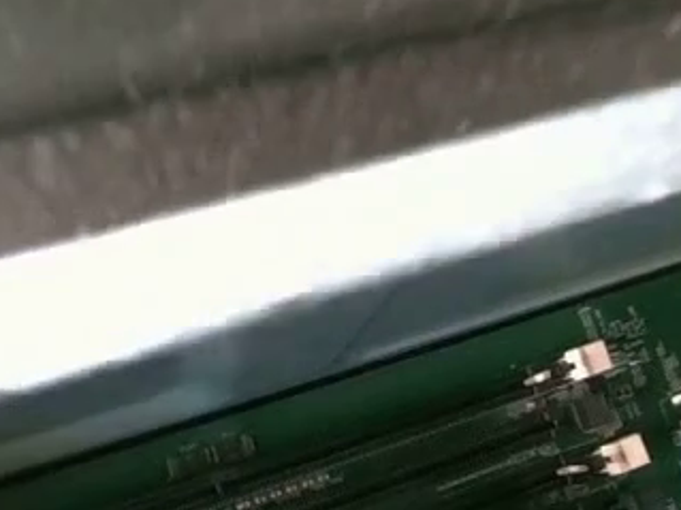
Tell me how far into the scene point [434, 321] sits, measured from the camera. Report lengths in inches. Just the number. 6.7
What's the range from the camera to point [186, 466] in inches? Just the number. 6.9
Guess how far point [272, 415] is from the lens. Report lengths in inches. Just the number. 7.1
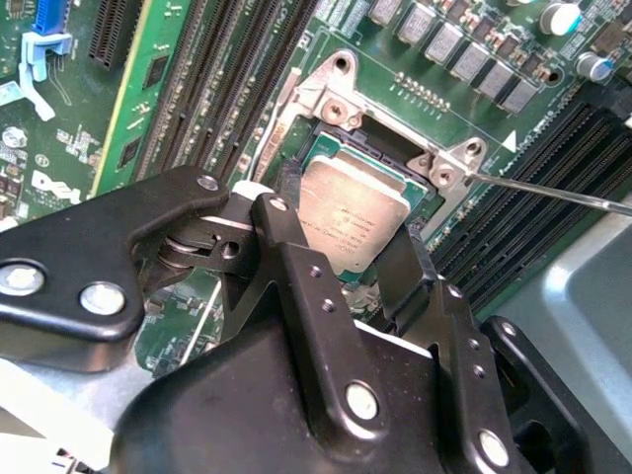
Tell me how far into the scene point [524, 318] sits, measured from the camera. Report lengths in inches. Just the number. 6.6
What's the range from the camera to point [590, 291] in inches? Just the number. 6.0
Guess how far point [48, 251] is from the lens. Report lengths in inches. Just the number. 2.5
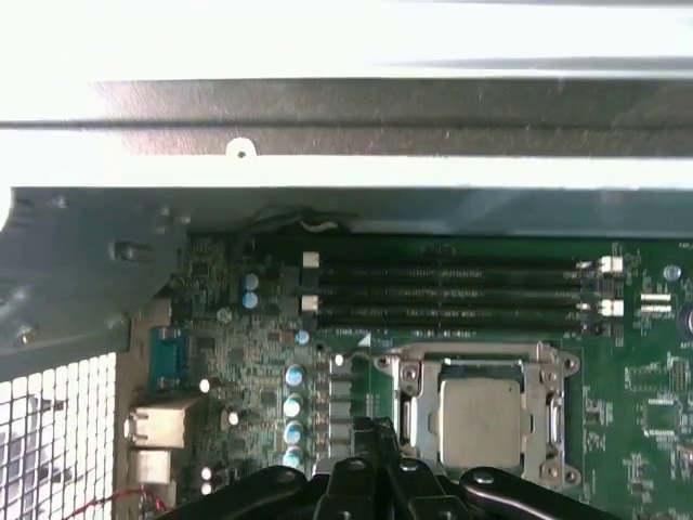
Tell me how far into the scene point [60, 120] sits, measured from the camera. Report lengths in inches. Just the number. 2.9
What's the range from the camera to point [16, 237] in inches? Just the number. 3.6
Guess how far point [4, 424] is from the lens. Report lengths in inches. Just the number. 5.0
